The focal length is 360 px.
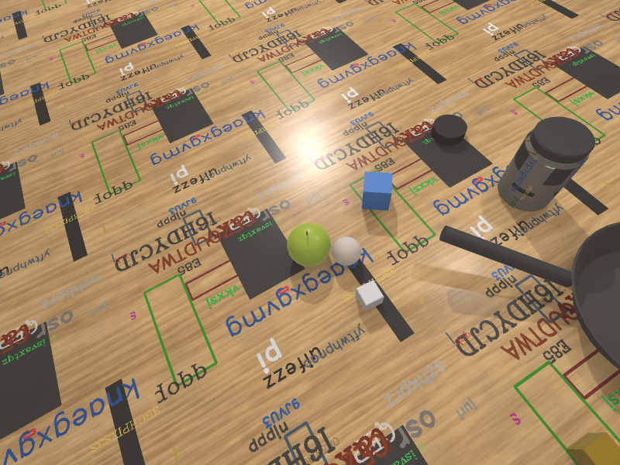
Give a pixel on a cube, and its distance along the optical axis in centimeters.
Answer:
(369, 295), 48.4 centimeters

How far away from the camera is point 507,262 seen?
1.531 ft

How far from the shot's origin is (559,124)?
1.565ft

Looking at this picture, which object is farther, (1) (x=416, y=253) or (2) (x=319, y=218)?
(2) (x=319, y=218)

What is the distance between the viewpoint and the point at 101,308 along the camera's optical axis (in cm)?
53.5

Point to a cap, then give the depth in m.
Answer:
(449,129), 0.629 m

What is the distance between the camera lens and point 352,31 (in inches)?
32.58

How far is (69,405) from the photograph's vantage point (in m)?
0.47

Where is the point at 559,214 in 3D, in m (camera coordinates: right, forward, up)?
(0.386, 0.553, 0.028)

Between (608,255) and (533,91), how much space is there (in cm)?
35.2

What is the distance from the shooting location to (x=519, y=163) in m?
0.51

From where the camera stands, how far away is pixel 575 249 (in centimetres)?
52.2

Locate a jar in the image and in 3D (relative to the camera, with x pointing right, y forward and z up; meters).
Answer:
(545, 163), at (0.310, 0.470, 0.091)

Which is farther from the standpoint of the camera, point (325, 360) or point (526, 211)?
point (526, 211)

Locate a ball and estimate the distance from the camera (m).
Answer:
(346, 251), 0.505 m

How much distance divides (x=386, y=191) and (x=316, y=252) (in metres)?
0.15

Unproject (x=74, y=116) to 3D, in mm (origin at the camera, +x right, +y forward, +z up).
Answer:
(-496, 755, 244)

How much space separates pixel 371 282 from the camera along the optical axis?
19.40 inches

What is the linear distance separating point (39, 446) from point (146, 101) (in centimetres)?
62.9

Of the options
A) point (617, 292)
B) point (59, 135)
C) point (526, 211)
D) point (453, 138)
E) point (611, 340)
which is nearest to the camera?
point (611, 340)

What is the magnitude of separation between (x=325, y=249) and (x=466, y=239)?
0.610 ft
